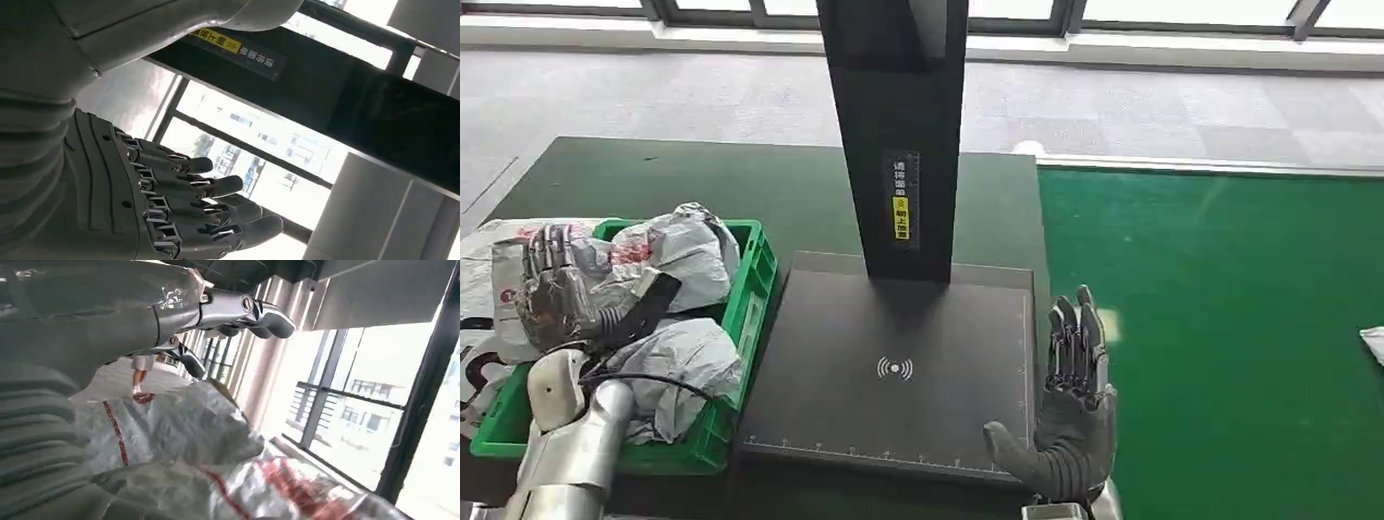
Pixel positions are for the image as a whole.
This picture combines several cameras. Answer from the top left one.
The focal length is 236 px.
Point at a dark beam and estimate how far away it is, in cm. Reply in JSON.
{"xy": [325, 81], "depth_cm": 39.0}
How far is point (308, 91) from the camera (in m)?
0.391
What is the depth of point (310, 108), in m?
0.389
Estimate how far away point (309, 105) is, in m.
0.390
